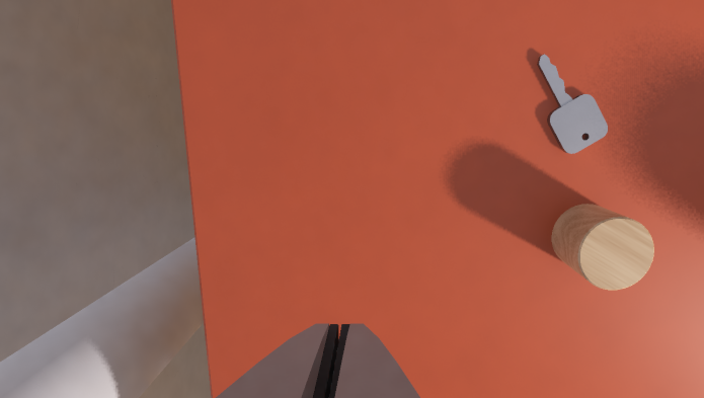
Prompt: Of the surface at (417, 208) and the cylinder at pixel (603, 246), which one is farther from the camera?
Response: the surface at (417, 208)

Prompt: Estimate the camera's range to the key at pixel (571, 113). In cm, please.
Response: 20.9 centimetres

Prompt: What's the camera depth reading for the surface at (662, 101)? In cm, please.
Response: 20.8 centimetres

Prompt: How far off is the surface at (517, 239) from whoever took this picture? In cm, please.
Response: 22.9 centimetres

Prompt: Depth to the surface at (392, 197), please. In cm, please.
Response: 22.9 centimetres

